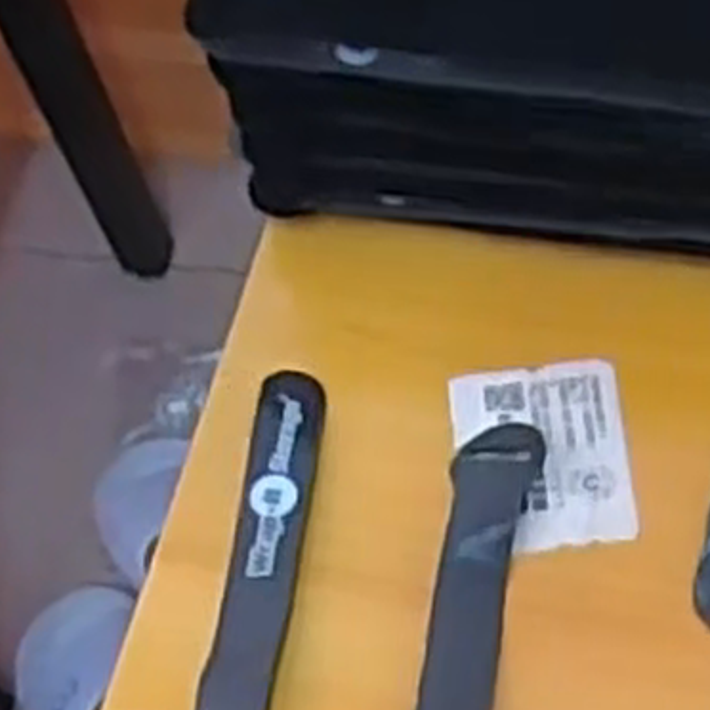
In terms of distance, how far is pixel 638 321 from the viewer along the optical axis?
451mm

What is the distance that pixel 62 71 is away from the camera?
3.063 ft

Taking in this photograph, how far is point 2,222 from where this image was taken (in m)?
1.137

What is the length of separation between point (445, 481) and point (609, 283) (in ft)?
0.272

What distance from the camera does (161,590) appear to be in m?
0.423

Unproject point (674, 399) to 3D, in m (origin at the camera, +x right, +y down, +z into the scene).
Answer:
(0.093, 0.013, 0.435)

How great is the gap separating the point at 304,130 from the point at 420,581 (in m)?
0.128

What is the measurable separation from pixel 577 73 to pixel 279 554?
0.503ft

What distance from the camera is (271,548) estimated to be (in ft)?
1.375

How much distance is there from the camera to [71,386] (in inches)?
41.05

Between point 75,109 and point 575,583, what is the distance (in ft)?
2.028

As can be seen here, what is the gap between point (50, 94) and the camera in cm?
94.4

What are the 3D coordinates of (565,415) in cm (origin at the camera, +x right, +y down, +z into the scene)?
(6.1, 1.7, 43.7)

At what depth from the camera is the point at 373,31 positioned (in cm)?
41.9

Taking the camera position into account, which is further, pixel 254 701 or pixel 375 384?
pixel 375 384

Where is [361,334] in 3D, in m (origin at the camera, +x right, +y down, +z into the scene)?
(0.002, -0.006, 0.460)

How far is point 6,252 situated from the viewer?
113.1 centimetres

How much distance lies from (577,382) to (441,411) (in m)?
0.041

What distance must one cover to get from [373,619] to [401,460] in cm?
5.0
